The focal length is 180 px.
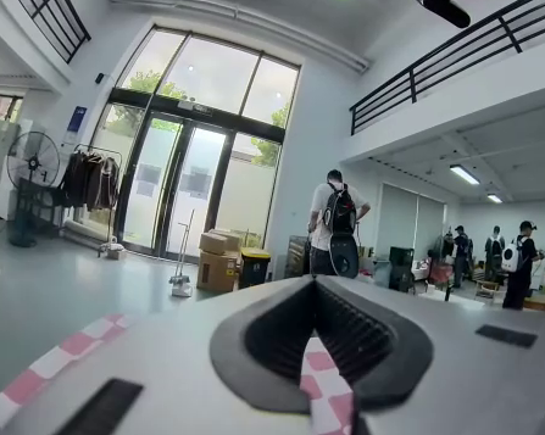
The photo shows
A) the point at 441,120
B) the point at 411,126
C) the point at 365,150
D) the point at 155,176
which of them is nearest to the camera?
the point at 441,120

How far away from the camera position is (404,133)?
5.854 feet

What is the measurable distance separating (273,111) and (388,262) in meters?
3.678

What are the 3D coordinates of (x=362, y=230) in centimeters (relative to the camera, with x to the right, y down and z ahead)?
(180.9, 31.9, 345.8)

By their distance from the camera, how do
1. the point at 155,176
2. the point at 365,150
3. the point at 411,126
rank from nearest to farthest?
the point at 411,126 → the point at 365,150 → the point at 155,176

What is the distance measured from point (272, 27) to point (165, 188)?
3636 mm

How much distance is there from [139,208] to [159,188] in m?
0.492

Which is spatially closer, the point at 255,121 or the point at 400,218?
the point at 255,121

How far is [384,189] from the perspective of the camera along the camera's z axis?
11.808 ft

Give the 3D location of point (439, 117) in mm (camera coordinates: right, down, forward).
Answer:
(1780, -1036, 1273)

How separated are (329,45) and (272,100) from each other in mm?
1730

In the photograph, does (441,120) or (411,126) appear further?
(411,126)

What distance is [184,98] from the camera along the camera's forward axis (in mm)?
2879

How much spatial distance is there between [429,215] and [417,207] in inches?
26.60

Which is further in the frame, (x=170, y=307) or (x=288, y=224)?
(x=288, y=224)

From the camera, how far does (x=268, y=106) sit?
3176 mm

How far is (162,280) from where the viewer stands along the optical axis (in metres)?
2.325

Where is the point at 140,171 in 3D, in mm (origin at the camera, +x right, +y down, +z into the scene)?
(-2294, -703, 2867)

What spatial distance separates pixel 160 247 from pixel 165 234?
24.7 cm

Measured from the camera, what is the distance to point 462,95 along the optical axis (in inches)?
37.69

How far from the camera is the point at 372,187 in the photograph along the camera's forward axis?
136.29 inches

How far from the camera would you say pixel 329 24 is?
8.897ft

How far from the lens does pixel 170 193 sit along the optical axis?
3.006 m
